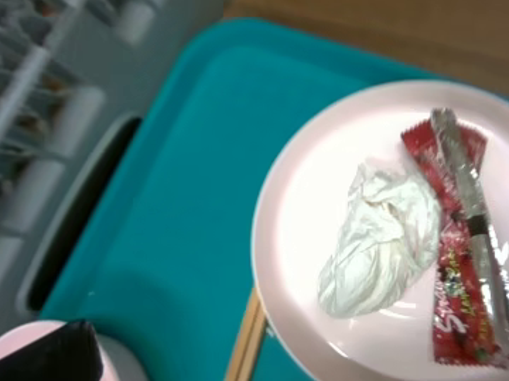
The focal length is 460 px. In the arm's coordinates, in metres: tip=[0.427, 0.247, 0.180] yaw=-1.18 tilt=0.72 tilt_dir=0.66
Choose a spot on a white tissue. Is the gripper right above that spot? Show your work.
White tissue: at (388, 246)
Where the gripper would land: (381, 317)
Gap right in the picture ≈ 0.006 m
Gap up in the picture ≈ 0.039 m
Picture right, in the arm's axes = (cos(yaw), sin(yaw)) = (cos(-1.18), sin(-1.18)) = (0.381, -0.925)
Picture up, in the arm's axes = (-sin(yaw), cos(yaw)) = (0.925, 0.381)
Move = gap right × picture right + gap up × picture up = 0.006 × (0.381, -0.925) + 0.039 × (0.925, 0.381) = (0.038, 0.009) m
New position = tip + move = (0.427, 0.247) + (0.038, 0.009) = (0.465, 0.256) m
Distance to move = √(0.038² + 0.009²) = 0.039 m
Lined up (within 0.02 m)? 0.039 ≥ 0.02, so no
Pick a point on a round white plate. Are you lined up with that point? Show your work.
Round white plate: at (365, 354)
Where the gripper would land: (381, 317)
Gap right in the picture ≈ -0.010 m
Gap up in the picture ≈ -0.021 m
Picture right, in the arm's axes = (cos(yaw), sin(yaw)) = (cos(-1.18), sin(-1.18)) = (0.381, -0.925)
Picture up, in the arm's axes = (-sin(yaw), cos(yaw)) = (0.925, 0.381)
Move = gap right × picture right + gap up × picture up = -0.010 × (0.381, -0.925) + (-0.021) × (0.925, 0.381) = (-0.023, 0.001) m
New position = tip + move = (0.427, 0.247) + (-0.023, 0.001) = (0.404, 0.248) m
Distance to move = √((-0.023)² + 0.001²) = 0.023 m
Lined up (within 0.02 m)? 0.023 ≥ 0.02, so no
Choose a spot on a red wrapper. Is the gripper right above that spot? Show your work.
Red wrapper: at (463, 329)
Where the gripper would land: (381, 317)
Gap right in the picture ≈ 0.044 m
Gap up in the picture ≈ -0.005 m
Picture right, in the arm's axes = (cos(yaw), sin(yaw)) = (cos(-1.18), sin(-1.18)) = (0.381, -0.925)
Picture up, in the arm's axes = (-sin(yaw), cos(yaw)) = (0.925, 0.381)
Move = gap right × picture right + gap up × picture up = 0.044 × (0.381, -0.925) + (-0.005) × (0.925, 0.381) = (0.012, -0.043) m
New position = tip + move = (0.427, 0.247) + (0.012, -0.043) = (0.439, 0.204) m
Distance to move = √(0.012² + (-0.043)²) = 0.045 m
Lined up (within 0.02 m)? 0.045 ≥ 0.02, so no
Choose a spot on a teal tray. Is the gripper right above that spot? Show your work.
Teal tray: at (154, 280)
Where the gripper would land: (381, 317)
Gap right in the picture ≈ -0.154 m
Gap up in the picture ≈ 0.021 m
Picture right, in the arm's axes = (cos(yaw), sin(yaw)) = (cos(-1.18), sin(-1.18)) = (0.381, -0.925)
Picture up, in the arm's axes = (-sin(yaw), cos(yaw)) = (0.925, 0.381)
Move = gap right × picture right + gap up × picture up = -0.154 × (0.381, -0.925) + 0.021 × (0.925, 0.381) = (-0.039, 0.150) m
New position = tip + move = (0.427, 0.247) + (-0.039, 0.150) = (0.388, 0.397) m
Distance to move = √((-0.039)² + 0.150²) = 0.155 m
Lined up (within 0.02 m)? 0.155 ≥ 0.02, so no
